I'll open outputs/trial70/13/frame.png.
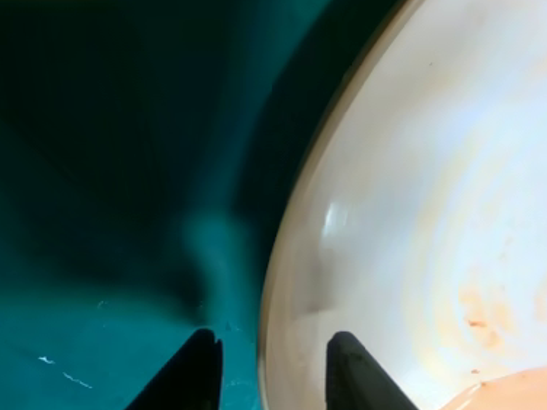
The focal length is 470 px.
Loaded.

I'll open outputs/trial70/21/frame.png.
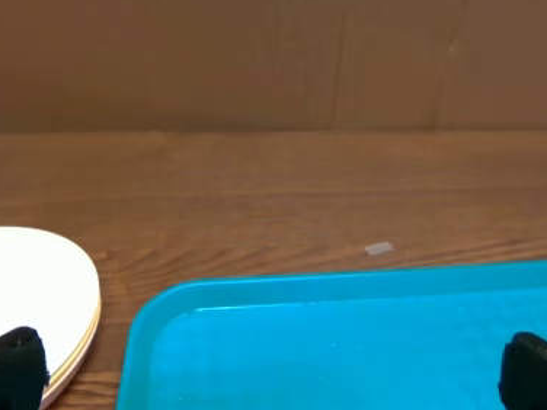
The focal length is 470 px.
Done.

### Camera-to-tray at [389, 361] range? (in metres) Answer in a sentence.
In camera coordinates, the tray at [389, 361] has a depth of 0.304 m.

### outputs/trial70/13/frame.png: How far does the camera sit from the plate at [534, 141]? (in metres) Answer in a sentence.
Along the camera's viewing axis, the plate at [534, 141] is 0.092 m out.

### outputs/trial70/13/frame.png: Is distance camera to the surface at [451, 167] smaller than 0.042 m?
no

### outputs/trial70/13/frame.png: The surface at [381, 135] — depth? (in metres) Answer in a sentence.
The camera sees the surface at [381, 135] at a depth of 0.085 m.

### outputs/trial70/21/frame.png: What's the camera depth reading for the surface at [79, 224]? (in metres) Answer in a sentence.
The camera depth at the surface at [79, 224] is 0.424 m.

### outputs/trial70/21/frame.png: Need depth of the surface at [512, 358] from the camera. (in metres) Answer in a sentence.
The camera is separated from the surface at [512, 358] by 0.093 m.

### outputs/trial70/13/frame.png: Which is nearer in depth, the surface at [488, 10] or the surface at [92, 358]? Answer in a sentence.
Of the surface at [488, 10] and the surface at [92, 358], nearest the camera position is the surface at [488, 10].

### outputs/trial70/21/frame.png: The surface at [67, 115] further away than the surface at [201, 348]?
yes

